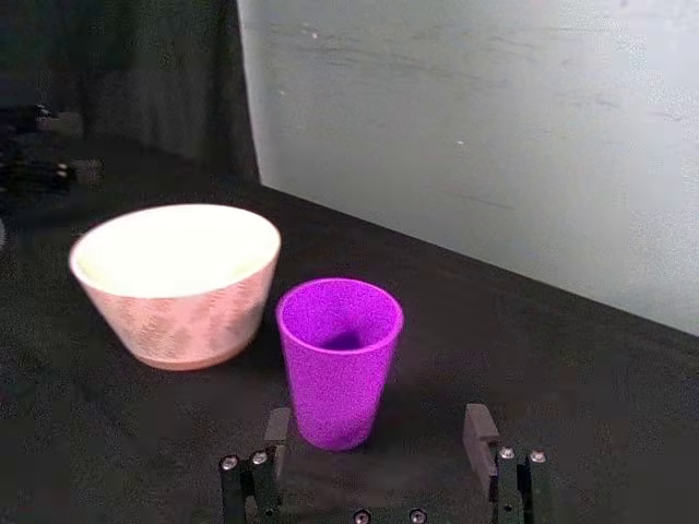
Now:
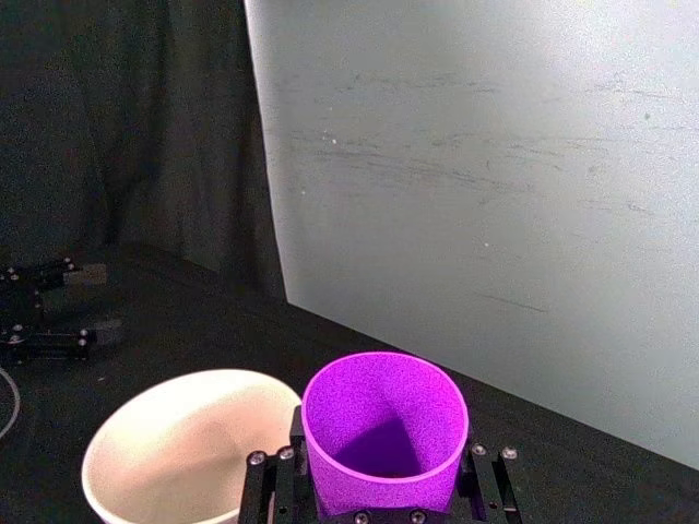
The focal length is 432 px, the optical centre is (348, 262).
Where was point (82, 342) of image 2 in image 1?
[62, 173]
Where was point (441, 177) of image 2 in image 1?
[420, 72]
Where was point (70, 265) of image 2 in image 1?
[43, 110]
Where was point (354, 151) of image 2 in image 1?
[334, 46]
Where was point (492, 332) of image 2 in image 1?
[460, 230]
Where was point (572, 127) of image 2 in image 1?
[551, 16]
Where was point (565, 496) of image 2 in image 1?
[508, 325]
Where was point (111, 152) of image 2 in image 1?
[78, 34]
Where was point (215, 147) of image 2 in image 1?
[190, 38]
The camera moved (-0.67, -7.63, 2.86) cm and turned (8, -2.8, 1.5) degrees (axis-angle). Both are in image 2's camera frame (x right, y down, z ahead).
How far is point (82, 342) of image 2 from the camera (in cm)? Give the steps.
Same point in image 1: (62, 173)
Lens distortion: small
With the camera's turn undone = (62, 173) rotated by (-8, 2.8, -1.5) degrees = (95, 243)
Disparity in y = 243 − 342 = -99 px
Pixels from centre = 243 − 262 = -19 px
Depth = (focal length × move down − pixels from centre × move ahead) / disparity = (432 × (-7.63) − (-19) × 2.86) / (-99) = (-3296.16 − (-54.34)) / (-99) = -3241.82 / (-99) = 32.7 cm
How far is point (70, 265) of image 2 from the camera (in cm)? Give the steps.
Same point in image 1: (43, 110)
Lens distortion: small
With the camera's turn undone = (43, 110) rotated by (-8, 2.8, -1.5) degrees = (81, 186)
Disparity in y = 186 − 265 = -79 px
Pixels from centre = 186 − 262 = -76 px
Depth = (focal length × move down − pixels from centre × move ahead) / disparity = (432 × (-7.63) − (-76) × 2.86) / (-79) = (-3296.16 − (-217.36)) / (-79) = -3078.8 / (-79) = 39.0 cm
